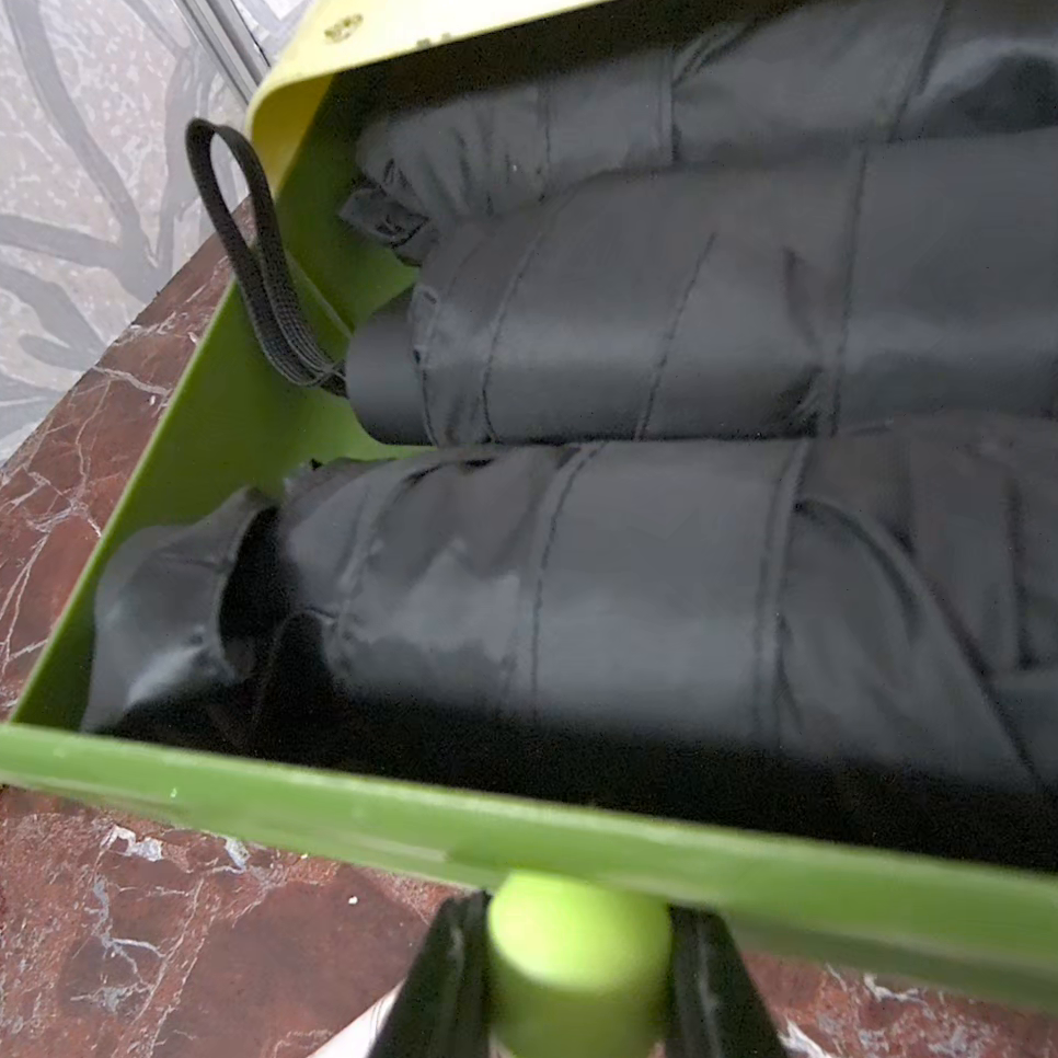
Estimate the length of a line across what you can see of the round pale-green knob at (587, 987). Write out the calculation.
Real size: about 1.8 cm
Edge pixels: (490, 978), (665, 995)
Size in pixels = sqrt((665 - 490)^2 + (995 - 978)^2) = 176 px
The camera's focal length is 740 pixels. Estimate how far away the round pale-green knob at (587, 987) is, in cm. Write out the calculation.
Distance = focal length * real size / size in pixels = 740 * 1.8 / 176 = 7.6 cm
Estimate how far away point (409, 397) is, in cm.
13.4
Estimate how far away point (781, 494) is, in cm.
8.5
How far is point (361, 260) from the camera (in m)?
0.180
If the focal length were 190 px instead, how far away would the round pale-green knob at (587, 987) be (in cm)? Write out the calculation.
Distance = focal length * real size / size in pixels = 190 * 1.8 / 176 = 1.9 cm
